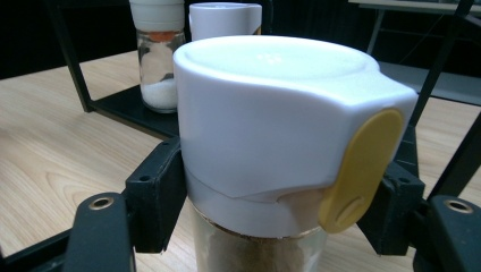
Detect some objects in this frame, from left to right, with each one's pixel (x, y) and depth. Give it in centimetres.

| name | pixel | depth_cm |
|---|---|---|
| black metal rack | [126, 107] | 32.7 |
| glass salt jar | [155, 49] | 27.5 |
| black metal rack | [466, 160] | 13.6 |

